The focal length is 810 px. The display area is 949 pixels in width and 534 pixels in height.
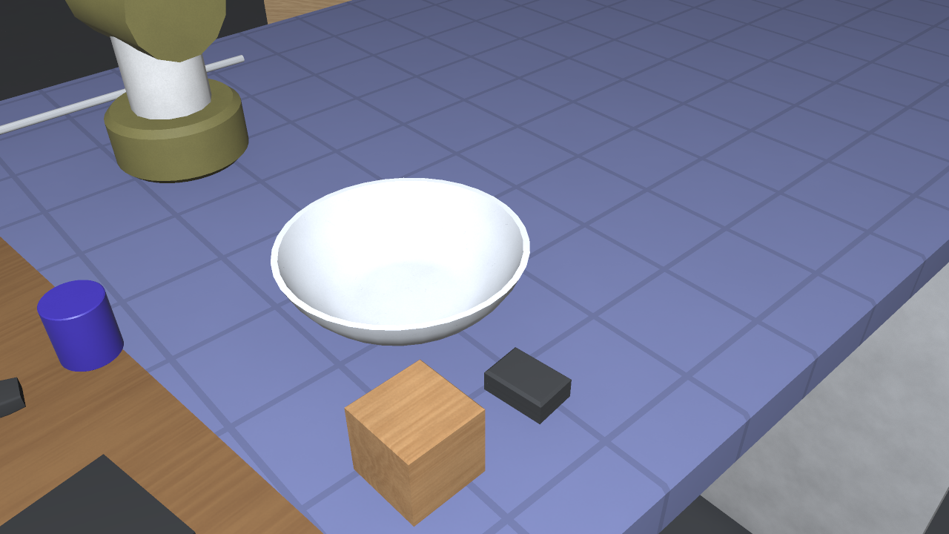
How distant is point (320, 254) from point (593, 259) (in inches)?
5.40

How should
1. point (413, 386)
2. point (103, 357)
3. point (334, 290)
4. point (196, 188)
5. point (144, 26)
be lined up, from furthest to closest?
1. point (196, 188)
2. point (144, 26)
3. point (334, 290)
4. point (103, 357)
5. point (413, 386)

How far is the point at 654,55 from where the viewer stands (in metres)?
0.619

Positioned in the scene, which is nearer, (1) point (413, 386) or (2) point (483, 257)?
(1) point (413, 386)

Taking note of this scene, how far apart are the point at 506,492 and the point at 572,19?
485 mm

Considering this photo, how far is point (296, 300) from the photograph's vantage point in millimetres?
337

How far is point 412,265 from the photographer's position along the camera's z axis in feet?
1.324

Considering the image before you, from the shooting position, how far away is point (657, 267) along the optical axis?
1.335 ft

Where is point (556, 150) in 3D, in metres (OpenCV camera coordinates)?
(0.051, -0.073, 0.503)

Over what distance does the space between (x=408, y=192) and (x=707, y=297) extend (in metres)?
0.158

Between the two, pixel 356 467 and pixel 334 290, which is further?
pixel 334 290

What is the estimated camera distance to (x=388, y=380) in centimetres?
29.6

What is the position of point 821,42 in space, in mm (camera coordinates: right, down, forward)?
(273, -177, 636)

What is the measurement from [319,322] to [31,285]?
0.549 feet

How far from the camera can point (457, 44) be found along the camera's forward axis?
2.100ft

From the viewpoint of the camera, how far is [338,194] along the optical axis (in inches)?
15.85

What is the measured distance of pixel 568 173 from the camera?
1.578 ft
